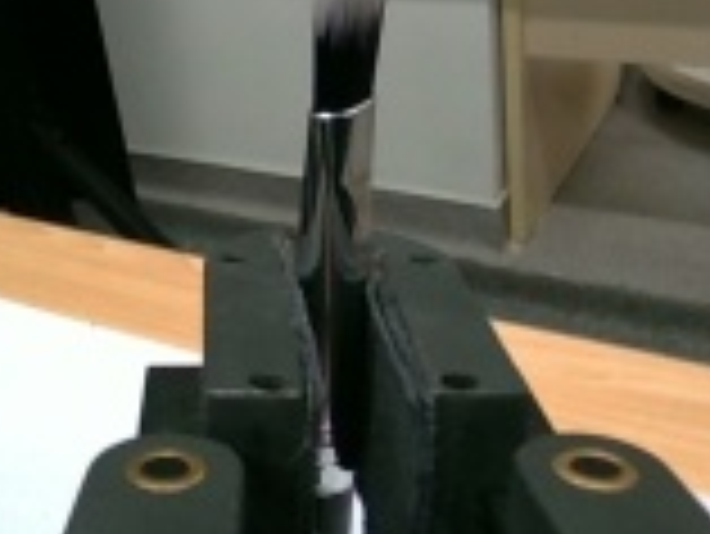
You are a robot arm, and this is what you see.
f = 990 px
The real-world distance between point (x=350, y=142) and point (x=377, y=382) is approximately 0.02 m.
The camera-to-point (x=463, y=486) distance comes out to 0.08 m.
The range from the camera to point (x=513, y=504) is 0.07 m.
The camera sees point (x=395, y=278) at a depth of 0.10 m.
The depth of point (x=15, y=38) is 1.51 m.
